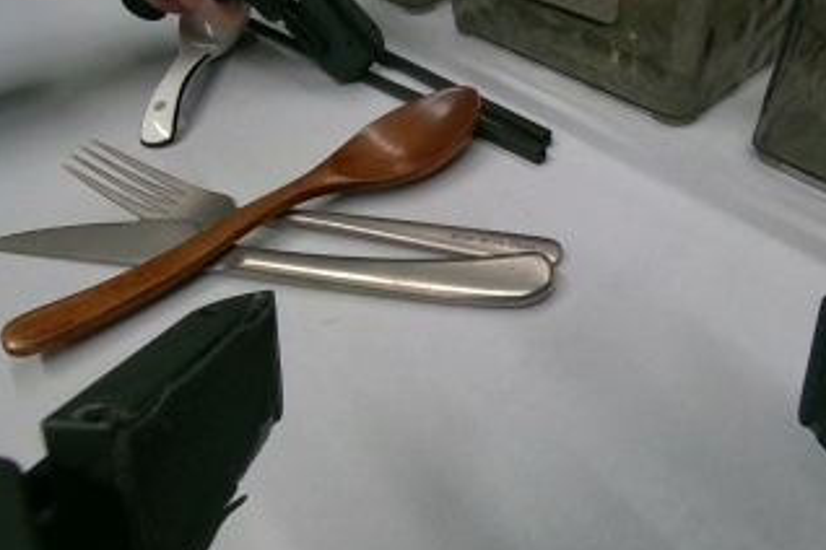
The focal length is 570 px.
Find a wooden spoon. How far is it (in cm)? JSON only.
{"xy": [409, 143], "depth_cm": 21.4}
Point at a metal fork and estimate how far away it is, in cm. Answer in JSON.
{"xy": [159, 198], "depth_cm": 22.9}
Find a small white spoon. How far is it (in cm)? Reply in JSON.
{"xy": [209, 37], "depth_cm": 29.5}
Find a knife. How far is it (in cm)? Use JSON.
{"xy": [505, 278], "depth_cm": 17.8}
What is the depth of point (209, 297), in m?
0.19
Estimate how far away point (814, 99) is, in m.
0.18
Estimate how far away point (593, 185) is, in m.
0.21
